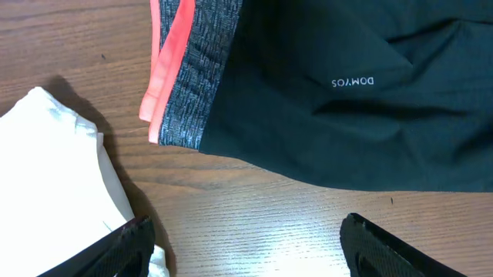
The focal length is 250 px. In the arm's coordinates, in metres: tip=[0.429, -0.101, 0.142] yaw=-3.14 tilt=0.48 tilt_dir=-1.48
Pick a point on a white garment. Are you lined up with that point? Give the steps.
White garment: pixel (65, 206)
Spot straight below the gripper: (254, 175)
Offset right in the picture ≈ -0.162 m
Offset up in the picture ≈ -0.025 m
Picture right, in the arm's axes = (cos(yaw), sin(yaw)) = (cos(-3.14), sin(-3.14)) = (-1.000, -0.002)
Picture up, in the arm's axes = (-sin(yaw), cos(yaw)) = (0.002, -1.000)
Move = offset right × picture right + offset up × picture up = -0.162 × (-1.000, -0.002) + (-0.025) × (0.002, -1.000) = (0.162, 0.025) m
Goal = tip + move = (0.429, -0.101) + (0.162, 0.025) = (0.591, -0.076) m
Length of the move = √(0.162² + 0.025²) = 0.164 m
Lined up (within 0.02 m)? 0.164 ≥ 0.02, so no
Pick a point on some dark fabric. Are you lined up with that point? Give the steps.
Dark fabric: pixel (353, 105)
Spot straight below the gripper: (254, 175)
Offset right in the picture ≈ 0.093 m
Offset up in the picture ≈ 0.070 m
Picture right, in the arm's axes = (cos(yaw), sin(yaw)) = (cos(-3.14), sin(-3.14)) = (-1.000, -0.002)
Picture up, in the arm's axes = (-sin(yaw), cos(yaw)) = (0.002, -1.000)
Move = offset right × picture right + offset up × picture up = 0.093 × (-1.000, -0.002) + 0.070 × (0.002, -1.000) = (-0.093, -0.070) m
Goal = tip + move = (0.429, -0.101) + (-0.093, -0.070) = (0.336, -0.171) m
Length of the move = √((-0.093)² + (-0.070)²) = 0.116 m
Lined up (within 0.02 m)? 0.116 ≥ 0.02, so no
